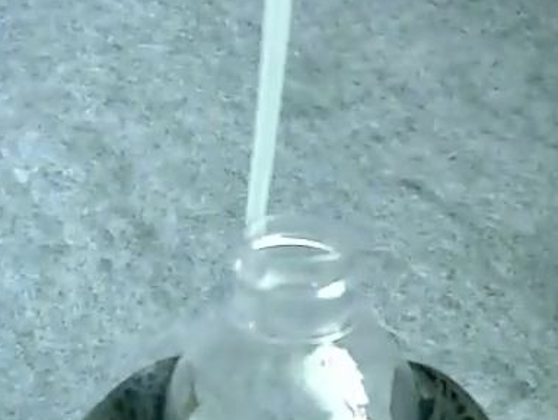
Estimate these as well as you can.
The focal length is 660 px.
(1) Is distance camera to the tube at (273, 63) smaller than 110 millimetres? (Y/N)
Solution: N.
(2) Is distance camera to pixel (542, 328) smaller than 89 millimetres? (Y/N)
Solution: N.
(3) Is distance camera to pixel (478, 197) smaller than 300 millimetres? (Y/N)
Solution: Y.
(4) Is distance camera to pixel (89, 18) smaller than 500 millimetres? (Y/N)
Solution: Y.
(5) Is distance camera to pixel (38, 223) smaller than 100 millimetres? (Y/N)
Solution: N.
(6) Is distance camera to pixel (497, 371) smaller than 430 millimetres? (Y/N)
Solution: Y.
